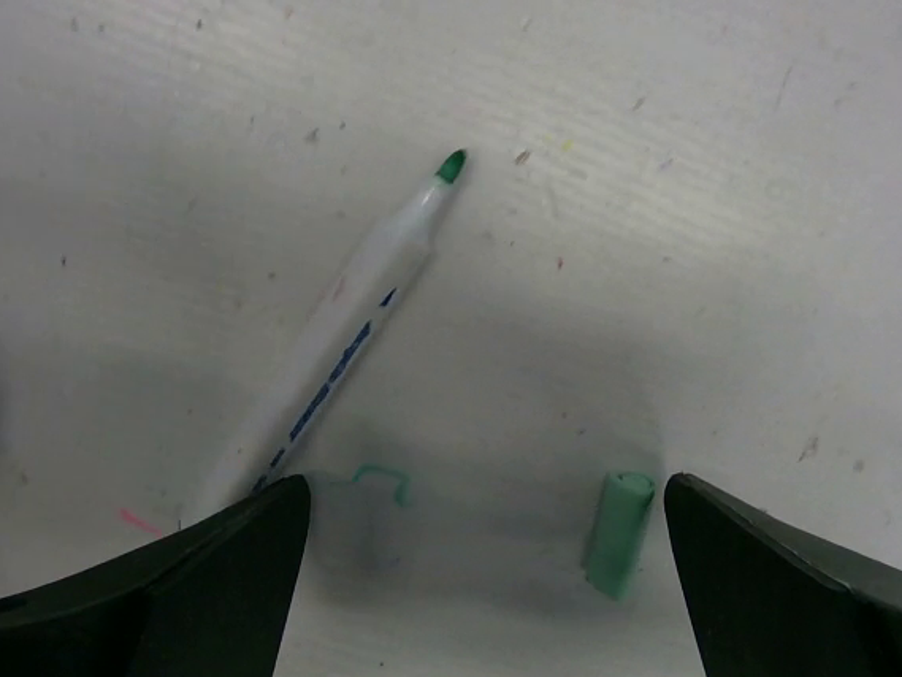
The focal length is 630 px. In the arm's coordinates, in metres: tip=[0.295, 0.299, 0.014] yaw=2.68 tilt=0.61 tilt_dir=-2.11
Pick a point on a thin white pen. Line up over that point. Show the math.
Thin white pen: at (381, 268)
Spot straight below the gripper: (484, 459)
Gap right in the picture ≈ -0.023 m
Gap up in the picture ≈ 0.046 m
Picture right, in the arm's axes = (cos(yaw), sin(yaw)) = (cos(2.68), sin(2.68)) = (-0.895, 0.445)
Picture up, in the arm's axes = (-sin(yaw), cos(yaw)) = (-0.445, -0.895)
Move = gap right × picture right + gap up × picture up = -0.023 × (-0.895, 0.445) + 0.046 × (-0.445, -0.895) = (0.000, -0.051) m
Target = tip + move = (0.295, 0.299) + (0.000, -0.051) = (0.295, 0.248) m
Length of the move = √(0.000² + (-0.051)²) = 0.051 m
Lined up before moving (within 0.02 m)? 0.051 ≥ 0.02, so no
